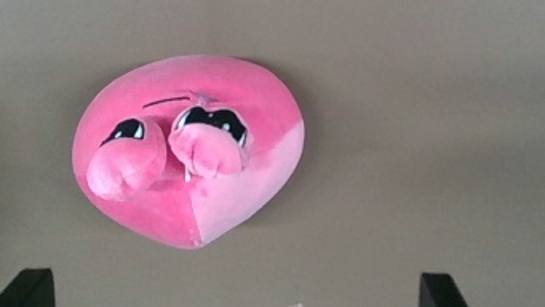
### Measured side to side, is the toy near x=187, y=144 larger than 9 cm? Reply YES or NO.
YES

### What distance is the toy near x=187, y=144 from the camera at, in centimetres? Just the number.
39.7

